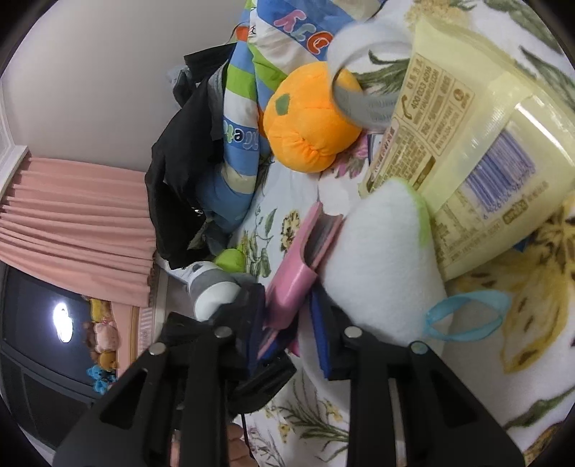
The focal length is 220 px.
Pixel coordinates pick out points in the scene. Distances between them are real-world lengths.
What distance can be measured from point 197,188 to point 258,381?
0.411 meters

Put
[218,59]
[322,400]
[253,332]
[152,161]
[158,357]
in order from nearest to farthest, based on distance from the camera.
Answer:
1. [158,357]
2. [253,332]
3. [322,400]
4. [218,59]
5. [152,161]

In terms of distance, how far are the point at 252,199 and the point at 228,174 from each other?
0.367 feet

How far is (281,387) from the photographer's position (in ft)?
0.574

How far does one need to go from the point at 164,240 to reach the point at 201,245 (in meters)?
0.466

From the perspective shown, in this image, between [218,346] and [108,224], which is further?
[108,224]

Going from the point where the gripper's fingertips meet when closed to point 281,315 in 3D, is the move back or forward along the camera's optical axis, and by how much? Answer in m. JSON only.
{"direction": "back", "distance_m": 0.022}

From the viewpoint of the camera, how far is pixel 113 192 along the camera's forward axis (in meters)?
1.035

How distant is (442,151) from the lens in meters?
0.076

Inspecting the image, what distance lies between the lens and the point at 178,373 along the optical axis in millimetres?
61

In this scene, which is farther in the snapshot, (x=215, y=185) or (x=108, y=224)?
(x=108, y=224)

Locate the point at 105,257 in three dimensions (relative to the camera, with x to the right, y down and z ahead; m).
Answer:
(-0.945, 0.124, 0.834)

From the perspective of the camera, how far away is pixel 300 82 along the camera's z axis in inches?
7.92

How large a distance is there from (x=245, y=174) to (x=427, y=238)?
16.82 inches

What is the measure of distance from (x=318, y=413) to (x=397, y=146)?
260 millimetres

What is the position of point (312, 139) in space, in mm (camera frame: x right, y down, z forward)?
(24, -95, 209)

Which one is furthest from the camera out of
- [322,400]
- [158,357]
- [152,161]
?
[152,161]

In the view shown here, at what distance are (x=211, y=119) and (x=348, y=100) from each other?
0.318 metres

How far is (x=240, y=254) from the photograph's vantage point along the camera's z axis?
21.60 inches

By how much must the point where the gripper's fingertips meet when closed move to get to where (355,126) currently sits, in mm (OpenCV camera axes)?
(65, -142, 64)

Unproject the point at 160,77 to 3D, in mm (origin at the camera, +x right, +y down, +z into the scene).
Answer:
(-611, -742, 717)

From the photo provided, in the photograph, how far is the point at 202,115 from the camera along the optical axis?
0.369 meters

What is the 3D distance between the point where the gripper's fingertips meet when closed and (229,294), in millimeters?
281

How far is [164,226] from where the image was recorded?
448 millimetres

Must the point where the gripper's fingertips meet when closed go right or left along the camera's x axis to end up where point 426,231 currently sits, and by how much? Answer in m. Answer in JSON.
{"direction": "right", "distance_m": 0.060}

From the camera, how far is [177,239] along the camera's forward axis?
479 millimetres

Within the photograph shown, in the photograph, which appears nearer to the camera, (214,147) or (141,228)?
(214,147)
